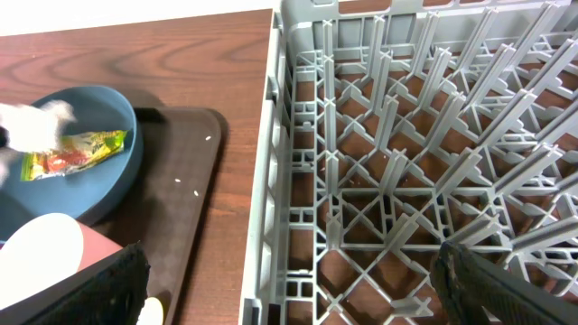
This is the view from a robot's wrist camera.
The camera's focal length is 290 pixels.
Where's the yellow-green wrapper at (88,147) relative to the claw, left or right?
Left.
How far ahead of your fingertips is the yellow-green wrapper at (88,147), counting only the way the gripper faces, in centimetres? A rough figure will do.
26 centimetres.
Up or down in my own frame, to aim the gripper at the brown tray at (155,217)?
Down.
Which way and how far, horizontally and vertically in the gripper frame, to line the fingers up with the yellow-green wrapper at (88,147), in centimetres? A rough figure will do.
Left by 24 centimetres / down by 6 centimetres.
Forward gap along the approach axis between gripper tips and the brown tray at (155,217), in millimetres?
199 millimetres.
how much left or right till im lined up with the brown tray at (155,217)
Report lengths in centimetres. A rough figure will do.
Left by 15 centimetres.
